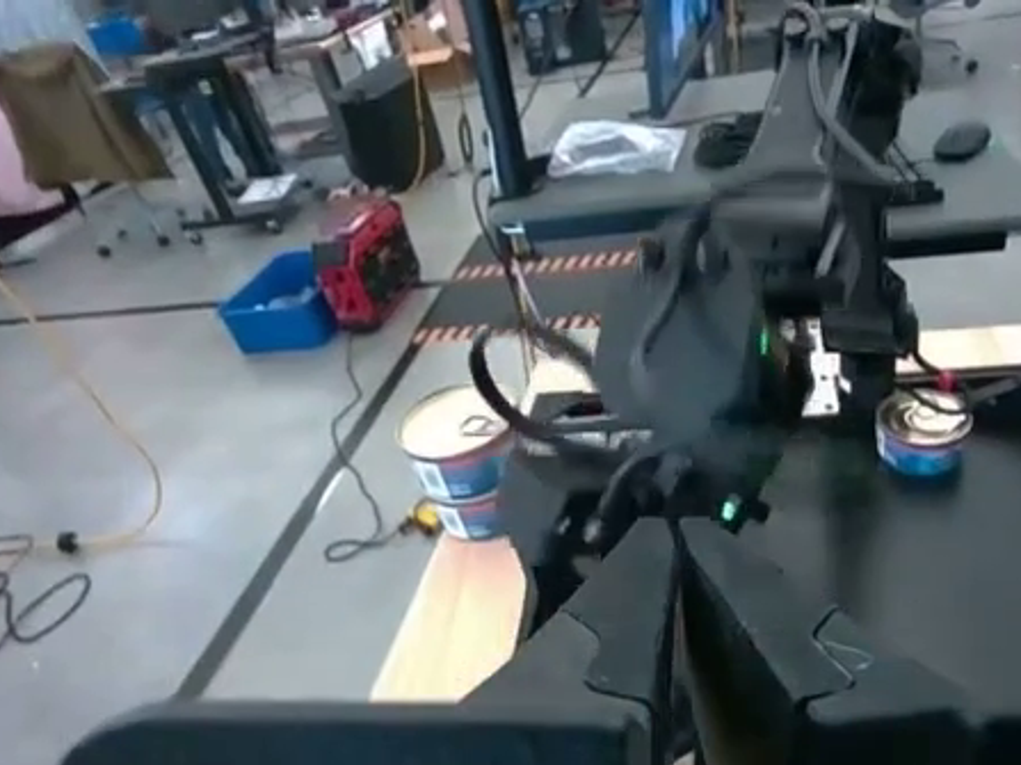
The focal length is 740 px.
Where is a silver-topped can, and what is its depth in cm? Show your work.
Position in the image: (923, 419)
Edges: (923, 389), (923, 476)
Span in the image = 476 - 389 = 87 px
True span ~ 8.9 cm
Depth = focal length * true span / span in the image = 740 * 8.9 / 87 = 75.7 cm
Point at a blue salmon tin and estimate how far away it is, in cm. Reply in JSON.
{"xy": [451, 432], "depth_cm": 50.3}
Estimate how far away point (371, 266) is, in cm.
299.5
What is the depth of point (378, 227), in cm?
305.3
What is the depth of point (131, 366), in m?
3.178
